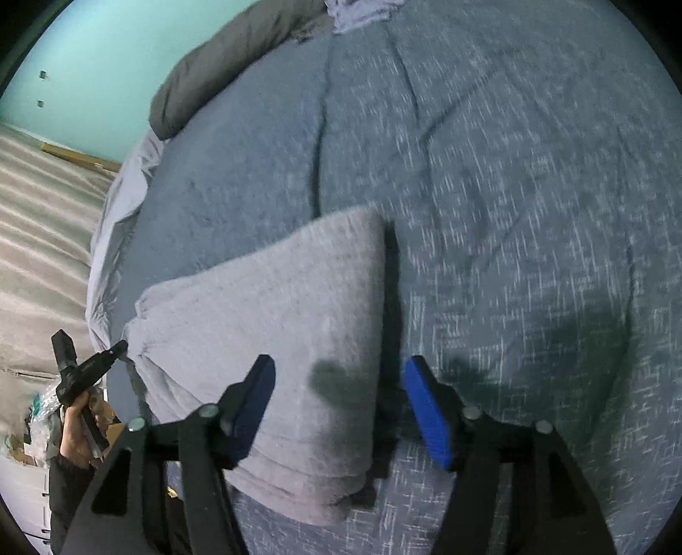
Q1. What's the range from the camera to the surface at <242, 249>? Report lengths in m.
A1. 0.27

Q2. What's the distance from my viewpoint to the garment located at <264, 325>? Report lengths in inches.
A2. 8

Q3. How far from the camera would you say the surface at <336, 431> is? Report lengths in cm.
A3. 13

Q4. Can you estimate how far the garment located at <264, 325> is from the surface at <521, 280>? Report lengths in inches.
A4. 7

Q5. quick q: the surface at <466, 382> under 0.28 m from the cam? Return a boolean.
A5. true

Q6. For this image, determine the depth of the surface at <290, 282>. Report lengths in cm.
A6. 19

